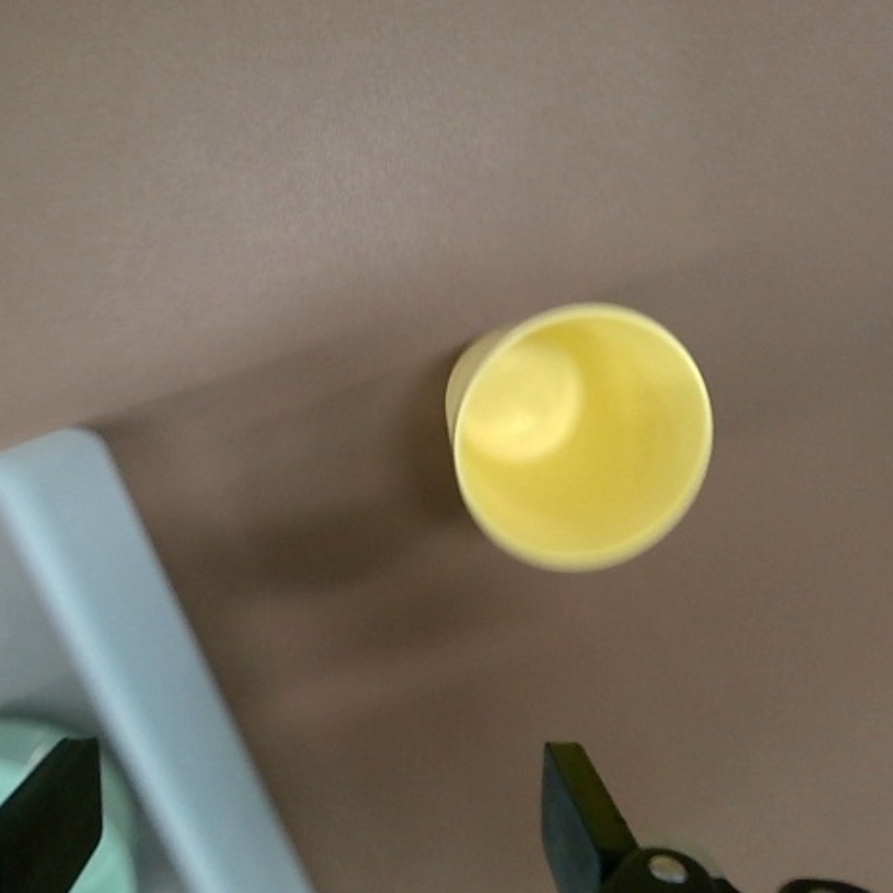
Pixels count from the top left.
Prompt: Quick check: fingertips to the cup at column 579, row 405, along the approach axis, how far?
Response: 14.1 centimetres

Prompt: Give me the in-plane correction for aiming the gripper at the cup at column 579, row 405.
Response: right 9.3 centimetres, then up 7.6 centimetres

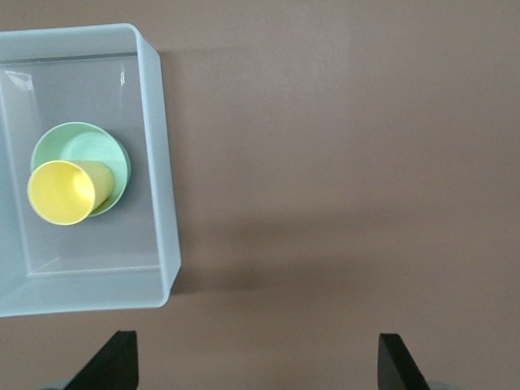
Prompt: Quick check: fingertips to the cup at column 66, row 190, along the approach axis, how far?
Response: 33.5 centimetres

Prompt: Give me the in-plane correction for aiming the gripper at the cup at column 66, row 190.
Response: left 25.9 centimetres, then up 2.6 centimetres

